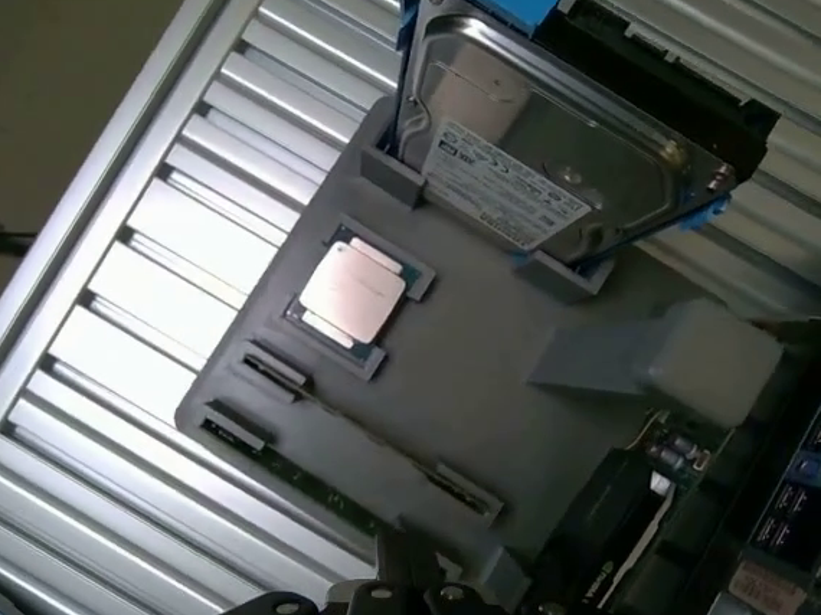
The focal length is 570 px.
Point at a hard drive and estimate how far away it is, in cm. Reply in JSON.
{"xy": [527, 146], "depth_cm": 18.5}
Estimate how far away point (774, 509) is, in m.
0.273
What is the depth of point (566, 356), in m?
0.257
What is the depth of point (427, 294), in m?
0.292
